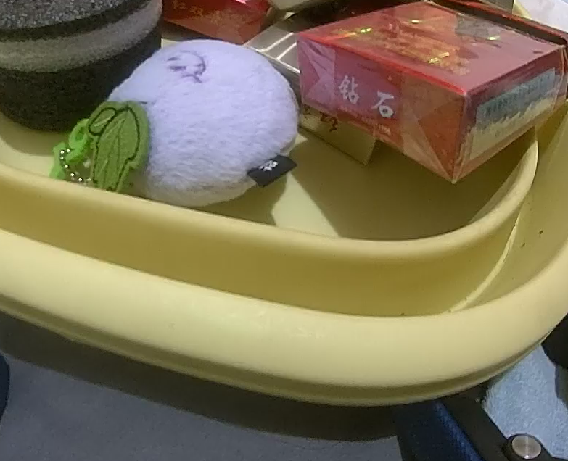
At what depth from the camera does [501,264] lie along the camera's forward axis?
0.356 feet

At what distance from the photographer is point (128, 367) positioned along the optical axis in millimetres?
100

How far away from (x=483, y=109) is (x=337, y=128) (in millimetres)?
51

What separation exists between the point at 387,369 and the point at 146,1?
0.109 meters

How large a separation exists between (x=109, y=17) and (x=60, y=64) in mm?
20

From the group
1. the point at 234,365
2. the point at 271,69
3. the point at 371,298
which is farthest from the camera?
the point at 271,69

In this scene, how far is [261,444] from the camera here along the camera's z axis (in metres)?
0.097

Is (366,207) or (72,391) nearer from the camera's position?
(72,391)

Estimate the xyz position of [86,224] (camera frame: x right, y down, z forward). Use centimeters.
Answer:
(-4.0, -0.1, 8.4)

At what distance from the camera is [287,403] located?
10.3 centimetres

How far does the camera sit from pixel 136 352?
70 millimetres

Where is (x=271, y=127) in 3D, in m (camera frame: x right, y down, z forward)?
(-0.003, -0.024, 0.105)

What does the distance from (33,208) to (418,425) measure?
0.101 meters

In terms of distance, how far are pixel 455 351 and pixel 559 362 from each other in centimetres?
7.5

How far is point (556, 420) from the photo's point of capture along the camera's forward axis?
10.3cm

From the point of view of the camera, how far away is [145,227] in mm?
81

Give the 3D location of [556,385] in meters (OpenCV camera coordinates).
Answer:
(0.084, 0.045, 0.110)

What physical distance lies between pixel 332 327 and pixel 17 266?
54mm

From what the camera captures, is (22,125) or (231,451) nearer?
(231,451)

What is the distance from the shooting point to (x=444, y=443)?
0.085m

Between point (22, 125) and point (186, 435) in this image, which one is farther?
point (22, 125)

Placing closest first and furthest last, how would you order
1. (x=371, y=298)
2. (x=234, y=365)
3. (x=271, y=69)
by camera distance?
1. (x=234, y=365)
2. (x=371, y=298)
3. (x=271, y=69)

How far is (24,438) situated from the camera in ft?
0.276
